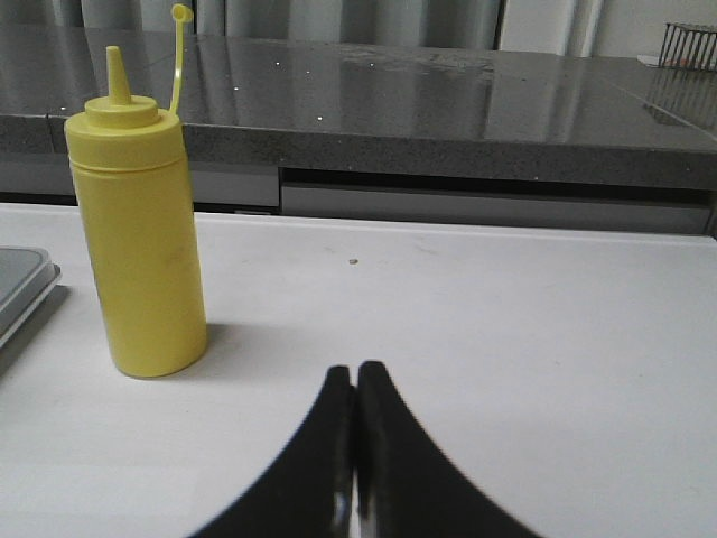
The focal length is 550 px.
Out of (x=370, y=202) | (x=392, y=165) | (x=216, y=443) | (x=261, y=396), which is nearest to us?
(x=216, y=443)

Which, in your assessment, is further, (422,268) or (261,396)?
(422,268)

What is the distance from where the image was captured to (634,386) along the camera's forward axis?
0.376 m

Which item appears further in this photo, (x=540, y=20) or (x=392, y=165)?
(x=540, y=20)

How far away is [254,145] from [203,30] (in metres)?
0.653

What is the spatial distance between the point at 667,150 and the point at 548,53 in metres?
0.611

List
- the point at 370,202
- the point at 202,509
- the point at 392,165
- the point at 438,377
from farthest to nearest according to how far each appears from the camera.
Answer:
the point at 370,202 > the point at 392,165 > the point at 438,377 > the point at 202,509

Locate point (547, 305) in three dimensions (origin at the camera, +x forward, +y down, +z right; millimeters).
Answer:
(459, 41, 159)

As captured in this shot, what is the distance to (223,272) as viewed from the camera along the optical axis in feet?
1.588

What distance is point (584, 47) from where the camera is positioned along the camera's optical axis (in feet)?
3.473

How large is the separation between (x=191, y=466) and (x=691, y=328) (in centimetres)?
38.4

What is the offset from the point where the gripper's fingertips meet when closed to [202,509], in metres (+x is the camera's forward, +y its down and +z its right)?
(0.162, 0.095, -0.080)

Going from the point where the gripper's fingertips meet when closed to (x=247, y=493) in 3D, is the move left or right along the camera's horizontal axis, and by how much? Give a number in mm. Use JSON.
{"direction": "left", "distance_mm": 17}

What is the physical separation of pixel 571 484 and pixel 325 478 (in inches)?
10.84

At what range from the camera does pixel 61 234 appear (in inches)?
21.13

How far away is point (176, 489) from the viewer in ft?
0.946

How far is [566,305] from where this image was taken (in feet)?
1.511

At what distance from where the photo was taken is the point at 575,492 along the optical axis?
0.974ft

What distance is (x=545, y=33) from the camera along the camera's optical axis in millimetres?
1057

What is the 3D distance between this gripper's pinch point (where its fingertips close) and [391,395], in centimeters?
2.0

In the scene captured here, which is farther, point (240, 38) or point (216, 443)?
point (240, 38)

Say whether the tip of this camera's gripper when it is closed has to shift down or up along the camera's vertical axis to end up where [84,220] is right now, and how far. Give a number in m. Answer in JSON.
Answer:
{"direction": "up", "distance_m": 0.052}

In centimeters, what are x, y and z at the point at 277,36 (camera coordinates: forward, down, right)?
(111.8, -44.2, -15.7)

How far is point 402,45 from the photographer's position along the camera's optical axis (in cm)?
110.2

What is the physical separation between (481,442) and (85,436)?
22.7cm

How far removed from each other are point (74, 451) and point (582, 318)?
368 mm

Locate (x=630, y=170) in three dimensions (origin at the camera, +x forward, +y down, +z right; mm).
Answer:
(551, -84, 272)
